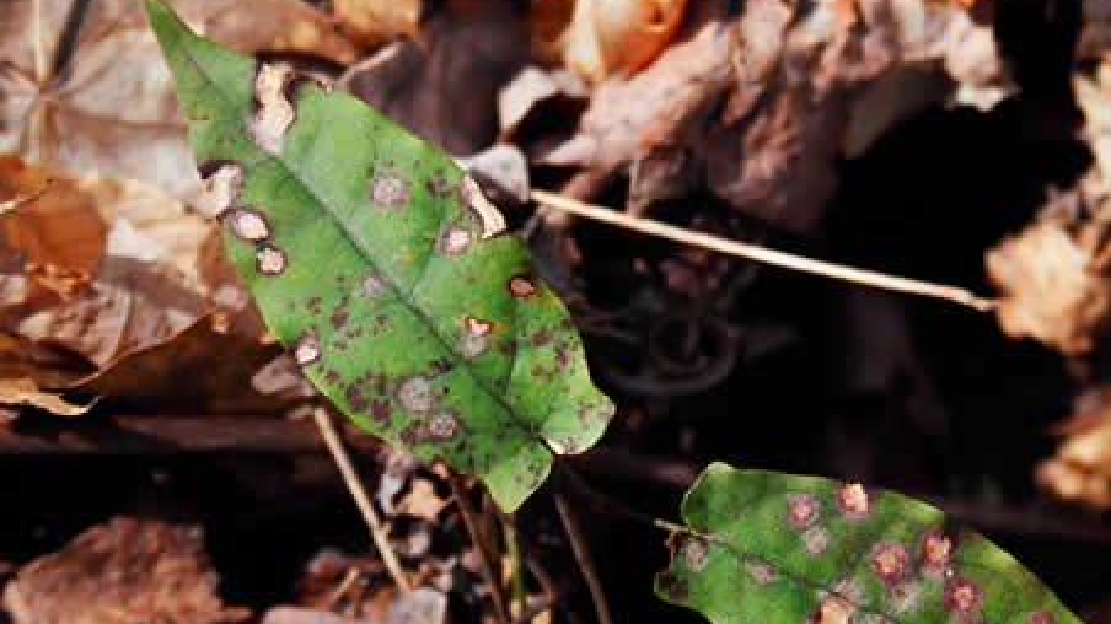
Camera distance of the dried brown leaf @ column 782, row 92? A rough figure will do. 19 cm.
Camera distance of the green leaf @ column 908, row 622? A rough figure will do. 16 cm.
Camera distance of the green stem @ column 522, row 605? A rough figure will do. 18 cm.
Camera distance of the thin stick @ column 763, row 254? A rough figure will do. 18 cm.
